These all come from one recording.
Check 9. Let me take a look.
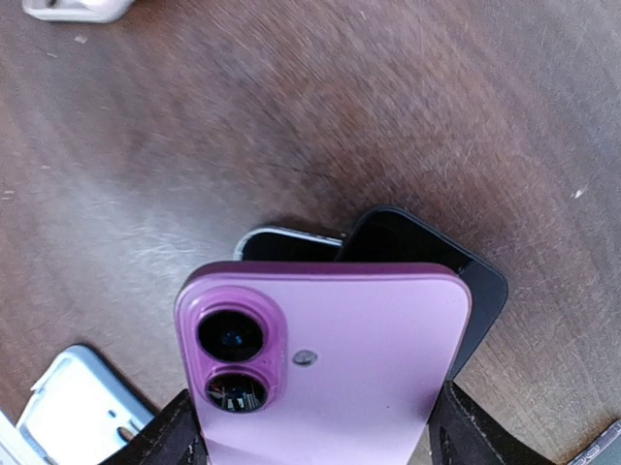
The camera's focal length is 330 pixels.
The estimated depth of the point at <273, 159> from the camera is 12 cm.
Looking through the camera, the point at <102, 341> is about 14 cm away.
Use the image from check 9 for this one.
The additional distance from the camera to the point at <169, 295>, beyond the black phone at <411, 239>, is 2 cm.
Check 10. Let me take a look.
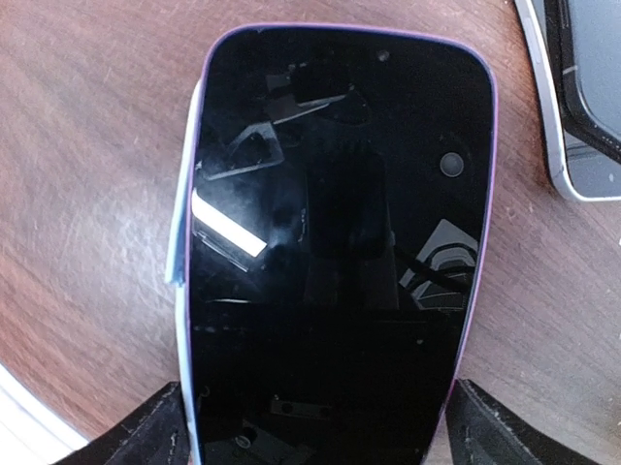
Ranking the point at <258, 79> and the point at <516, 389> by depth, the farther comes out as the point at <516, 389>.
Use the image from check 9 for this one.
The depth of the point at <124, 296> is 13 cm.
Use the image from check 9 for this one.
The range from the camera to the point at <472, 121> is 12 cm.
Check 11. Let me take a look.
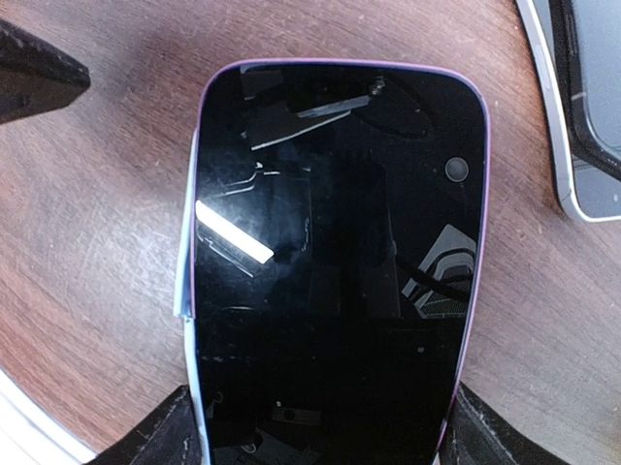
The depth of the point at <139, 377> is 9 cm.
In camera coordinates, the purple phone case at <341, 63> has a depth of 8 cm.
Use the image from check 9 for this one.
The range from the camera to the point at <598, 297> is 13 cm.
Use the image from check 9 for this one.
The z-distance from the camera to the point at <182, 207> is 13 cm.
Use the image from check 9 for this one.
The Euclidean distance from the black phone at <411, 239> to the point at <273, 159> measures 6 cm.
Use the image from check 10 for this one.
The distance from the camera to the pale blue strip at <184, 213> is 8 cm.
